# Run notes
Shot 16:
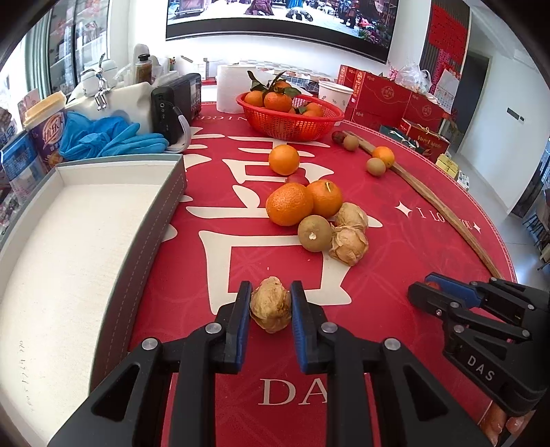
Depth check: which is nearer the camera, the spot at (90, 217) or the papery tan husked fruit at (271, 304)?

papery tan husked fruit at (271, 304)

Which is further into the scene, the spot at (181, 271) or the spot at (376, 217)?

spot at (376, 217)

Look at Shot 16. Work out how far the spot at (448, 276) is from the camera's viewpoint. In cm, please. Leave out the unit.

15.8

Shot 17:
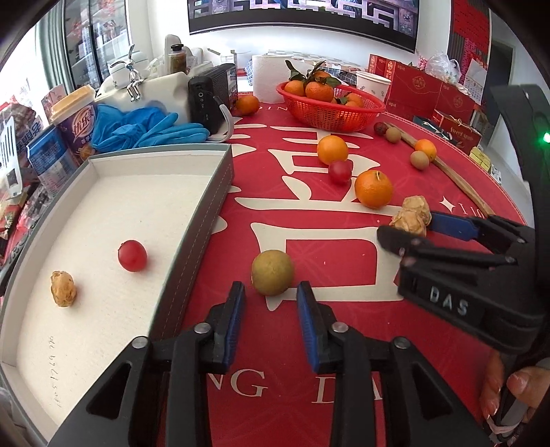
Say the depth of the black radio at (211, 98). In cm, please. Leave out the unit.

21.8

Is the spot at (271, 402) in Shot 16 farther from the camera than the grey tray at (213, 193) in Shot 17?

nope

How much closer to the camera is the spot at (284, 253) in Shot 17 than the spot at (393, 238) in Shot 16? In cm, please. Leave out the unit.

6.2

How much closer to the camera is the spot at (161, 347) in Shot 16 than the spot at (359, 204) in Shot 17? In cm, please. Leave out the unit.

11.2

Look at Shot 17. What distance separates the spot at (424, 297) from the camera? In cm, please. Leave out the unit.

7.8

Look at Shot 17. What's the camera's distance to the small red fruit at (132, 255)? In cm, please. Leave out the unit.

12.1

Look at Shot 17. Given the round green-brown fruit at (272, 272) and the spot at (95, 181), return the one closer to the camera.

round green-brown fruit at (272, 272)

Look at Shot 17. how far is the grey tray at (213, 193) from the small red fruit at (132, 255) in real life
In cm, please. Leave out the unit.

7.2

